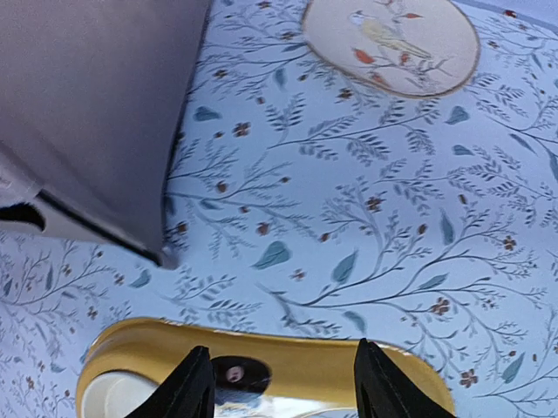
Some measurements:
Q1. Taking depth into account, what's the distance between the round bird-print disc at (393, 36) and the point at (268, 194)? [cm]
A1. ~22.3 cm

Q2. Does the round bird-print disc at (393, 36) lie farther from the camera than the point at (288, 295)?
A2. Yes

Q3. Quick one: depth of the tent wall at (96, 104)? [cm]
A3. ~18.3 cm

